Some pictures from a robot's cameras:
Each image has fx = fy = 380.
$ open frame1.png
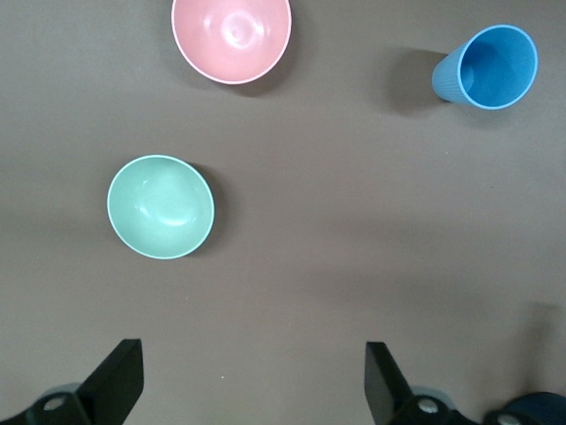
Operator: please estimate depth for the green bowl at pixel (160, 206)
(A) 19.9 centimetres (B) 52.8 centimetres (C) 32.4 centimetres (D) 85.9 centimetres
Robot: (B) 52.8 centimetres
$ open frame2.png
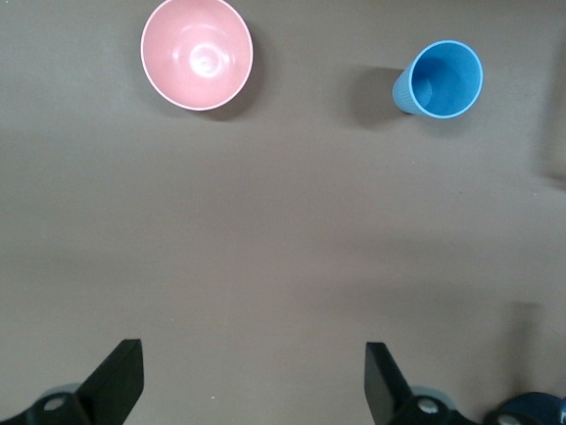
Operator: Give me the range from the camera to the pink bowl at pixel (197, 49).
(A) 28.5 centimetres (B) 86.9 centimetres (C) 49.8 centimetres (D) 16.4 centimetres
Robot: (C) 49.8 centimetres
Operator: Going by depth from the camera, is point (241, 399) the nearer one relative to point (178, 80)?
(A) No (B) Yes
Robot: (A) No
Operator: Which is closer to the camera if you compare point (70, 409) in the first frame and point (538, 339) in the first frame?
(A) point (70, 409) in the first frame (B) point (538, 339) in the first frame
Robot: (A) point (70, 409) in the first frame
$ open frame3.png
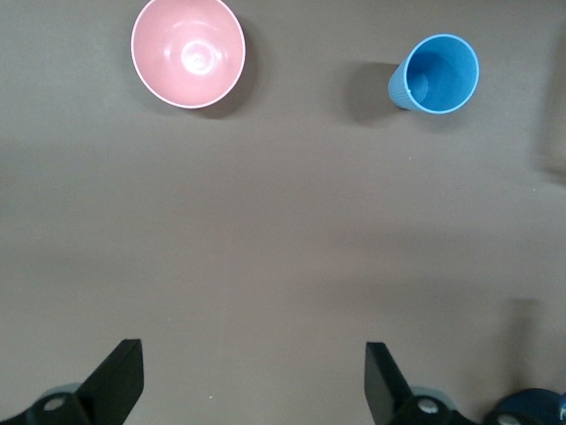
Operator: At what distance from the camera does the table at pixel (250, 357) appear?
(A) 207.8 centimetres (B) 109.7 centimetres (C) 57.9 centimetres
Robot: (C) 57.9 centimetres
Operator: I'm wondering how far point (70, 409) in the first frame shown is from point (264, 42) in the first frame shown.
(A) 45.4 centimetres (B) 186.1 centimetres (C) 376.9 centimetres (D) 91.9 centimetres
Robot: (A) 45.4 centimetres
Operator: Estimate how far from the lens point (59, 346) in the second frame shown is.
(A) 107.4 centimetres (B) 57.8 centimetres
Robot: (B) 57.8 centimetres
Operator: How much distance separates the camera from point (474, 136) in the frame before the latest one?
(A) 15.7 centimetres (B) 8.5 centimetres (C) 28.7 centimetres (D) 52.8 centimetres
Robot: (D) 52.8 centimetres
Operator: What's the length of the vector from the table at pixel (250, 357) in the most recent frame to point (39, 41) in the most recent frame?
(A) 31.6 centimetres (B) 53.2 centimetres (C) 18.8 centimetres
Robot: (B) 53.2 centimetres
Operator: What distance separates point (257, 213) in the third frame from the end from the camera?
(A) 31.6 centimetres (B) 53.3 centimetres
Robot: (B) 53.3 centimetres
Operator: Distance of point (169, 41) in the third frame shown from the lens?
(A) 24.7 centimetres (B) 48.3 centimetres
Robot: (B) 48.3 centimetres
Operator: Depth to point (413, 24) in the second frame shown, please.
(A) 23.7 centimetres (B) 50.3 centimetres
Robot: (B) 50.3 centimetres
